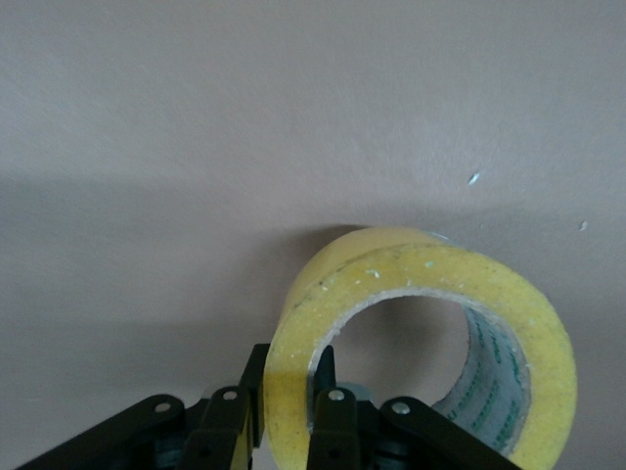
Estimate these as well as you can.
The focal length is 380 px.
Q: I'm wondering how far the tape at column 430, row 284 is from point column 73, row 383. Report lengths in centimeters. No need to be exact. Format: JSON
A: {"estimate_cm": 18}
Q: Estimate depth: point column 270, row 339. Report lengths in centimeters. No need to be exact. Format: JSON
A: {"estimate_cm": 20}
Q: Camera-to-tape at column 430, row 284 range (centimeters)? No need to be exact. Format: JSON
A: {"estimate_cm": 13}
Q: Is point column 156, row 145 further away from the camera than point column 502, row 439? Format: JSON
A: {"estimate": true}
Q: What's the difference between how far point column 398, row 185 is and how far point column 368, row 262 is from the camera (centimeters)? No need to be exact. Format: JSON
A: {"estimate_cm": 6}
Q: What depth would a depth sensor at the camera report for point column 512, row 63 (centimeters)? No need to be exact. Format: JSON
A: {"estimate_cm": 19}
